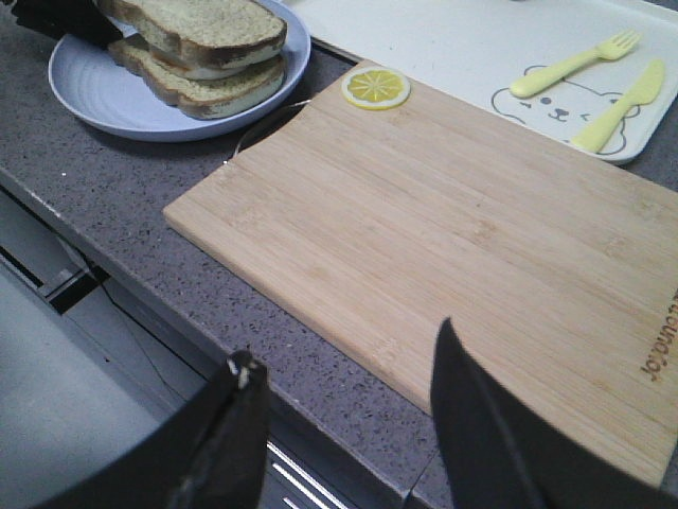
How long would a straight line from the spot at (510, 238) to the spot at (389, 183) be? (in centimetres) The distance from the spot at (510, 238) to the spot at (389, 183) is 9.2 centimetres.
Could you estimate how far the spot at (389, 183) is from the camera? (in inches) Along the camera's viewing axis, the spot at (389, 183) is 14.9 inches out.
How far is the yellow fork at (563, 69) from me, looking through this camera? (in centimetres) Relative to the camera, the yellow fork at (563, 69) sits at a depth of 47.4 centimetres.
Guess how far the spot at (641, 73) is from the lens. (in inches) The spot at (641, 73) lies at roughly 19.0 inches from the camera.
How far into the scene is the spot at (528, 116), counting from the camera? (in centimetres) The range from the camera to the spot at (528, 116) is 44.7 centimetres.
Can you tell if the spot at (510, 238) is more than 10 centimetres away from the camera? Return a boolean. true
